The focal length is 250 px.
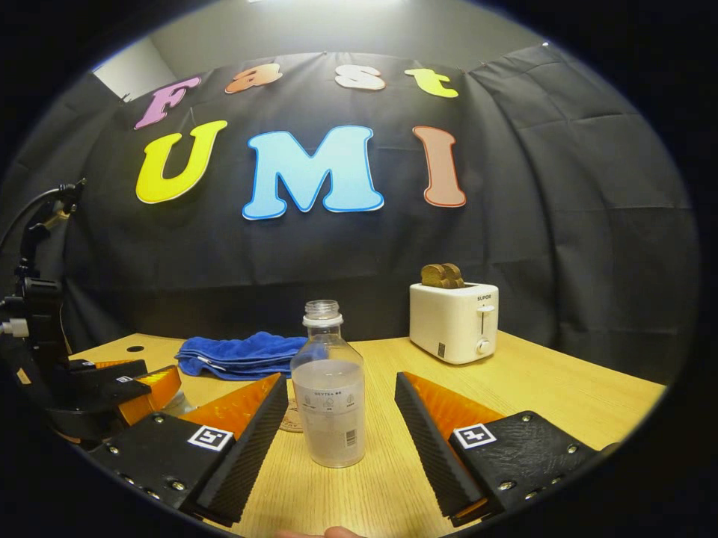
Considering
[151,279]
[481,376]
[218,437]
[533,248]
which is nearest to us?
[218,437]

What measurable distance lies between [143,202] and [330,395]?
2.836 ft

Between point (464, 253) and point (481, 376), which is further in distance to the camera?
point (464, 253)

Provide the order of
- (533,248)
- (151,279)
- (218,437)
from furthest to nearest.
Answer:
(533,248) > (151,279) > (218,437)

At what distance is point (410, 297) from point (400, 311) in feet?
0.191

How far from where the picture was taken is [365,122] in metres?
0.605

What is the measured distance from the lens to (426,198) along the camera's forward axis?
612 millimetres

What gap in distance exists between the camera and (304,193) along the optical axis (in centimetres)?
57.3

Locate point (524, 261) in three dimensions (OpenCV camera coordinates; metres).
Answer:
(0.543, -0.033, 0.645)

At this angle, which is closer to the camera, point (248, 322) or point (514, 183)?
point (248, 322)

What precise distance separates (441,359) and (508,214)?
55.6cm

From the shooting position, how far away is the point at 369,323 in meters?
0.589

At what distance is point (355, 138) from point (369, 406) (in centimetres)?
71.4

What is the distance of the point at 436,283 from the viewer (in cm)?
48.7

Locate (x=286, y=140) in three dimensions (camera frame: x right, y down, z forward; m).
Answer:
(-0.199, -0.424, 0.576)

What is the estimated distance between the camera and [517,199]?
655 millimetres

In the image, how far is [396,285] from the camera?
23.41 inches

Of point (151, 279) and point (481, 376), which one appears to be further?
point (151, 279)

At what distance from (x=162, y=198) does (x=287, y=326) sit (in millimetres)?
601

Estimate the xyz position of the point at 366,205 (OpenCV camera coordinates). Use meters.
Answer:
(0.020, -0.182, 0.587)

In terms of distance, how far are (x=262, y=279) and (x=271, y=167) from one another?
13.71 inches

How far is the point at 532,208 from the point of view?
66.1 cm

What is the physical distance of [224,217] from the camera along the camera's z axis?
0.556 metres
